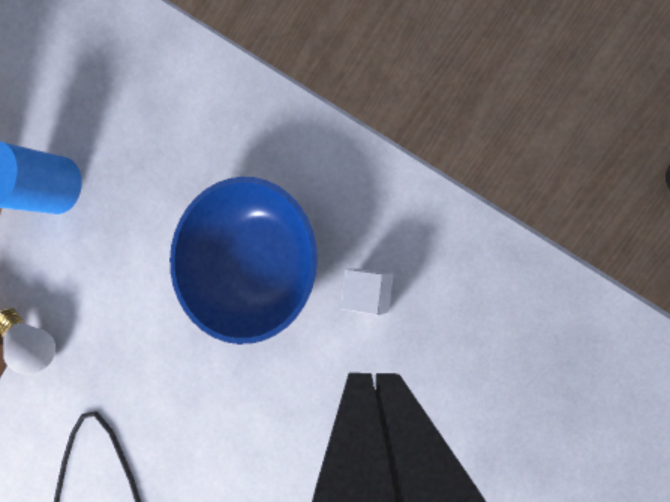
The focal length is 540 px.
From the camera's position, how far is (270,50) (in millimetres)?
1356

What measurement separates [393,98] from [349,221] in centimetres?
103.8

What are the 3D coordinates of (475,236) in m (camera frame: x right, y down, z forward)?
(0.065, -0.007, 0.247)

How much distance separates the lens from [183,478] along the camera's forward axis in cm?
29.8

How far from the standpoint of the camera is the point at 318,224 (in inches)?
10.81

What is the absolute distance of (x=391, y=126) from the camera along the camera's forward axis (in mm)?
1240

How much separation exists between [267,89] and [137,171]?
0.094 m

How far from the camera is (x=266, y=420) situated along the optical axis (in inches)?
11.08

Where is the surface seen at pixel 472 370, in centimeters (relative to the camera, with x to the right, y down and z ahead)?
(6.3, 5.5, 24.6)

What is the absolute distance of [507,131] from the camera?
1.151 meters

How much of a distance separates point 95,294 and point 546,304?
25.3 cm

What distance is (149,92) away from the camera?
31.4cm

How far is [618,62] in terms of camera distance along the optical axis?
1.081 metres
